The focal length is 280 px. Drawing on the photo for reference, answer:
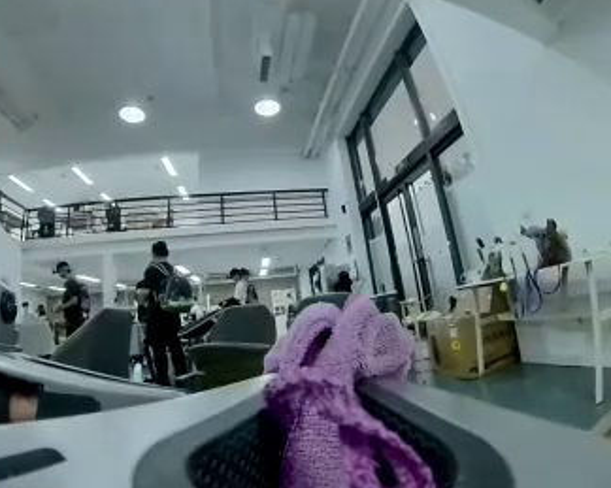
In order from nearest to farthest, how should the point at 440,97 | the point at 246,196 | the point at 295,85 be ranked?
the point at 440,97 < the point at 295,85 < the point at 246,196

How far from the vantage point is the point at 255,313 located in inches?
70.79

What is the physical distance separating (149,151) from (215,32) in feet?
10.629

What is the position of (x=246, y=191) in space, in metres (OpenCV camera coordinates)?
(-1.331, -1.169, 6.250)

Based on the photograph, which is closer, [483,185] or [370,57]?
[483,185]

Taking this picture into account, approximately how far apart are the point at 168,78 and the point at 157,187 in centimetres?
269.7

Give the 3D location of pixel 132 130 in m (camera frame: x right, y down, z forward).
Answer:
(-3.814, -2.433, 5.565)

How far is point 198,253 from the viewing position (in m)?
5.792

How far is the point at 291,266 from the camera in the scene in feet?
20.149

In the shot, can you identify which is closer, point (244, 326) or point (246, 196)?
point (244, 326)

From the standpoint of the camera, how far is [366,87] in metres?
4.824

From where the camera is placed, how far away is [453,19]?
2408 mm

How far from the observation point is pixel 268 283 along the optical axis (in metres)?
5.761

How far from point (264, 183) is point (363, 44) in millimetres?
3557

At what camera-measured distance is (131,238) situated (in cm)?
540.4

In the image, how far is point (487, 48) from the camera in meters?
2.065

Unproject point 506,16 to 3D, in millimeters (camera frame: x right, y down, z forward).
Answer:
(1338, -1578, 1335)

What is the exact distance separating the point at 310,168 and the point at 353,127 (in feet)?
4.684

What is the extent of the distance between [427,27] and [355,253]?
401.1 cm

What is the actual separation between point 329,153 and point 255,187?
190.8 cm

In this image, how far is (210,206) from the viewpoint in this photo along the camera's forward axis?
6065 millimetres

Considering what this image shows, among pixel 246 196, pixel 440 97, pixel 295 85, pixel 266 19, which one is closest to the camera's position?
pixel 440 97

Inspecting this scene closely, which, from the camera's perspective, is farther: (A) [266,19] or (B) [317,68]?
(B) [317,68]
